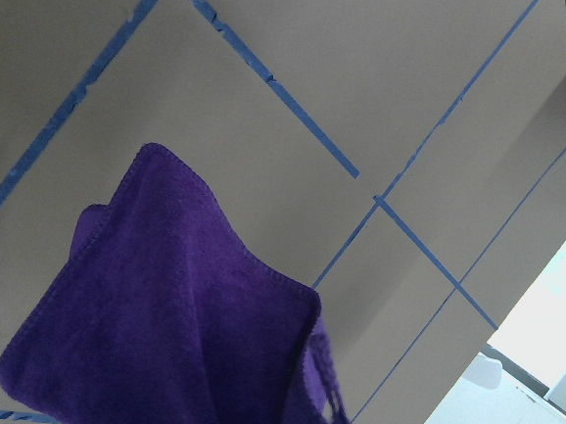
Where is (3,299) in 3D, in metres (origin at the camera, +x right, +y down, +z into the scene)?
(-0.228, 0.071, 0.367)

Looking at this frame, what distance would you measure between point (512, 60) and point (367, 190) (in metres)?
0.30

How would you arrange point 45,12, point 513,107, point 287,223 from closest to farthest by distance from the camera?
point 45,12
point 287,223
point 513,107

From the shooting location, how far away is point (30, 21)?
0.962ft

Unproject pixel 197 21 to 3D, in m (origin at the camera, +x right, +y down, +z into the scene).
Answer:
(-0.068, -0.151, 0.360)

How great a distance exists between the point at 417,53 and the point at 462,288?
57.7cm

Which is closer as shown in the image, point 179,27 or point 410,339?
point 179,27

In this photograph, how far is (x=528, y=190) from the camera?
91.9 cm

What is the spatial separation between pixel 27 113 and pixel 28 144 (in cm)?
2.3

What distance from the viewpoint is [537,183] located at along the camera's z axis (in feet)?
3.06

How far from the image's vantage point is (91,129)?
0.35 metres

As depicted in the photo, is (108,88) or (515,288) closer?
(108,88)

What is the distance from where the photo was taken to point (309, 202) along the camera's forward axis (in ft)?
1.77

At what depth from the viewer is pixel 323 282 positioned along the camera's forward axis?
0.63 m

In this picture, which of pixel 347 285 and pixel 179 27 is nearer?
pixel 179 27

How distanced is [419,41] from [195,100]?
286 mm

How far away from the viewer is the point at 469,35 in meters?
0.57

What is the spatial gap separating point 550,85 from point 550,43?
8.7 cm

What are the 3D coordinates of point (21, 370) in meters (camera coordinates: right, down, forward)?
(-0.124, 0.075, 0.213)

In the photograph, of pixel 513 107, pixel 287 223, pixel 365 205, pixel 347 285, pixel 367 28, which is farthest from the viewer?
pixel 513 107

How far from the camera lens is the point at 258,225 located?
1.658 feet

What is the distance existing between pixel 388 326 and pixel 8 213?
653 millimetres

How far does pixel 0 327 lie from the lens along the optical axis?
37.7 cm
